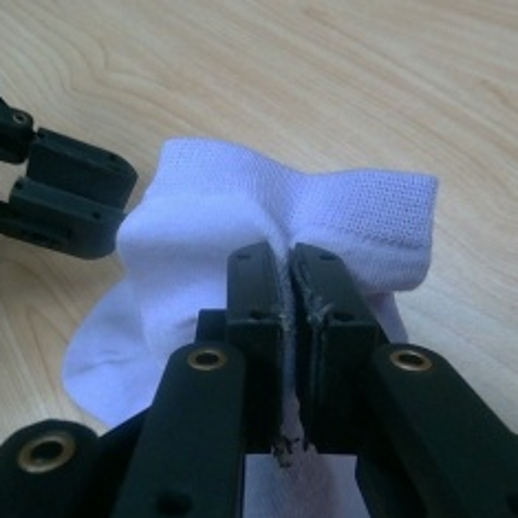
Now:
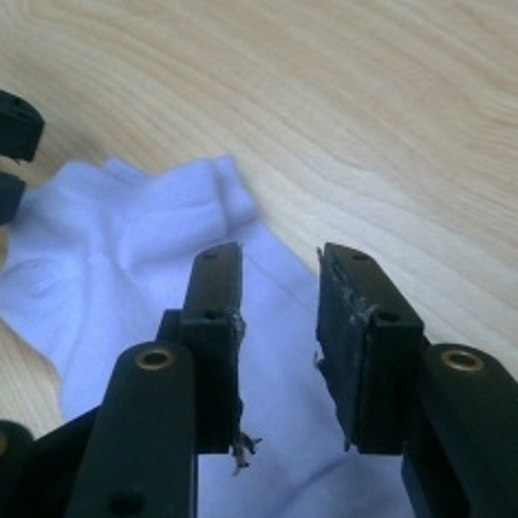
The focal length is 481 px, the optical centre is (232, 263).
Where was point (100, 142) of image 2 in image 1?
hidden
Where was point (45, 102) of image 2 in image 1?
hidden
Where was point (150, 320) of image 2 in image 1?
hidden
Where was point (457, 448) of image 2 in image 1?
on the gripper
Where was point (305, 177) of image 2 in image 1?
hidden
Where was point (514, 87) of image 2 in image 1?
out of view
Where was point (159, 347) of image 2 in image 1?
on the gripper
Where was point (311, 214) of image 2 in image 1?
hidden
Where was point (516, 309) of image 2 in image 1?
out of view
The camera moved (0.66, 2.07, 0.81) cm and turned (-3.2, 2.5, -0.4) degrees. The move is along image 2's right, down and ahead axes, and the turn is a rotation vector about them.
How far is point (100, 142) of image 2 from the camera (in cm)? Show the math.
Same point in image 1: hidden, so can't triangulate
Depth by eye ~ 21.9 cm
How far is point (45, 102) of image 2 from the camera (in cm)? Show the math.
Same point in image 1: hidden, so can't triangulate
Depth by eye ~ 24.1 cm
